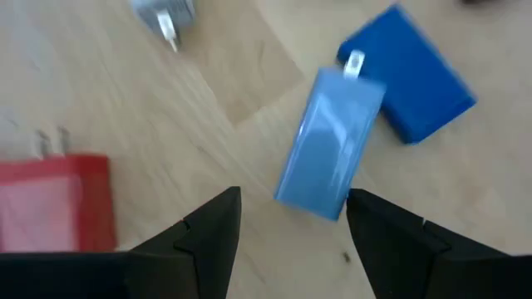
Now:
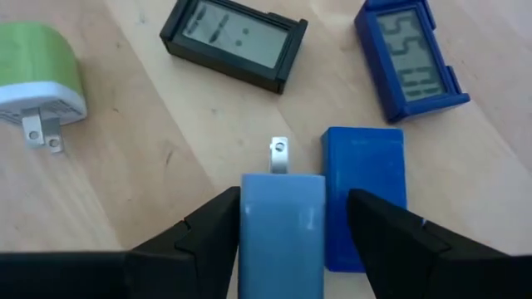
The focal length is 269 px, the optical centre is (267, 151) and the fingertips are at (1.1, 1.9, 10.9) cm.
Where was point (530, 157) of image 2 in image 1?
out of view
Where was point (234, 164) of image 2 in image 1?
[318, 57]
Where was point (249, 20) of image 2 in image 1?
out of view
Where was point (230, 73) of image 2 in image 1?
out of view
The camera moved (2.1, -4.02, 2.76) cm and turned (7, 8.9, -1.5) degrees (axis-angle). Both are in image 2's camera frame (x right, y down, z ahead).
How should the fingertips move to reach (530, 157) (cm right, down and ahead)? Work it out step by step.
In image 1: out of view, so can't triangulate
Estimated depth ≈ 13.5 cm
Right of the camera ≈ 13.4 cm
Down from the camera ≈ 0.3 cm
From the fingertips = (right, down, depth) − fingertips = (13.4, 0.3, 13.5) − (1.1, 1.9, 10.9) = (12.3, -1.6, 2.6) cm
Would the fingertips close on that exact spot? no
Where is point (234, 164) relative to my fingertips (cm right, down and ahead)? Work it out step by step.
In image 1: (318, 57)
Lens distortion: small
Corrected for the turn = (318, 57) rotated by (-7, -8.9, 1.5) degrees = (276, 95)
Shift in y = 95 − 164 = -69 px
Pixels from centre = 95 − 151 = -56 px
Depth = (focal length × move down − pixels from centre × move ahead) / shift = (269 × (-4.02) − (-56) × 2.76) / (-69) = (-1081.38 − (-154.56)) / (-69) = -926.82 / (-69) = 13.4 cm
Right of the camera = (x − centre x) × depth / focal length = (234 − 267) × 13.4 / 269 = -1.6 cm
Down from the camera = (y − centre y) × depth / focal length = (164 − 151) × 13.4 / 269 = 0.6 cm
From the fingertips = (right, down, depth) − fingertips = (-1.6, 0.6, 13.4) − (1.1, 1.9, 10.9) = (-2.7, -1.3, 2.5) cm
Would the fingertips close on that exact spot? no
